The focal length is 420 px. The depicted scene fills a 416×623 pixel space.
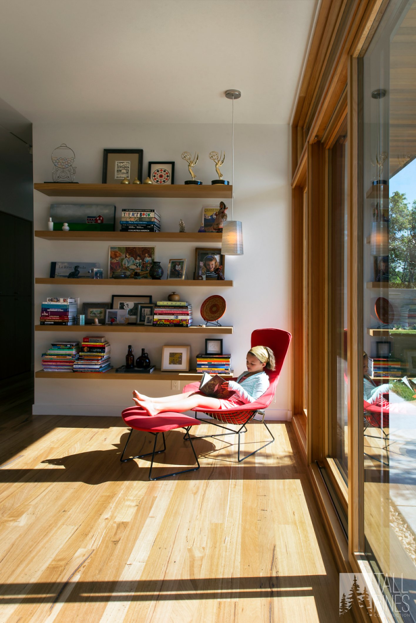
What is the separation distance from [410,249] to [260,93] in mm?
3007

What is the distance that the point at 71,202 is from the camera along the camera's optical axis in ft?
14.8

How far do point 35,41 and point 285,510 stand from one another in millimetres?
3521

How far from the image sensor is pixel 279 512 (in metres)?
2.47

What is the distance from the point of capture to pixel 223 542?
7.12 feet

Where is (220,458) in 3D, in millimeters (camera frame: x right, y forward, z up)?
(95, 3287, -1140)

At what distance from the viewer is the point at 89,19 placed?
2.71 m

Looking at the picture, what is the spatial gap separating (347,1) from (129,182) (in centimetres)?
279

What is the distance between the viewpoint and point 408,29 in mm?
1188

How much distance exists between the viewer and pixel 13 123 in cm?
448

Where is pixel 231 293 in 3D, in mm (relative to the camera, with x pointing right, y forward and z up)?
(246, 4395, 191)

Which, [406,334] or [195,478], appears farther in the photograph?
[195,478]

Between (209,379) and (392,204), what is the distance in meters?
2.44

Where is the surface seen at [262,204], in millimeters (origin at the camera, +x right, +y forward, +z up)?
(559, 4363, 1104)

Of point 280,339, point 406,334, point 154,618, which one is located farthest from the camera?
point 280,339

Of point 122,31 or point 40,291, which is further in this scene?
point 40,291

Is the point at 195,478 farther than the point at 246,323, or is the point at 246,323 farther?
the point at 246,323

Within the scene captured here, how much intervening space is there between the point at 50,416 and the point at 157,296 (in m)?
1.67

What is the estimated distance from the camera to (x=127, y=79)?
11.4 feet

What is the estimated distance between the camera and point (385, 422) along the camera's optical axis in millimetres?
1416

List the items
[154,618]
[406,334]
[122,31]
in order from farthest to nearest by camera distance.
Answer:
[122,31] → [154,618] → [406,334]

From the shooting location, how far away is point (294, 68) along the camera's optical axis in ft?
10.6

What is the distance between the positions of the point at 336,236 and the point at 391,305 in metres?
1.32
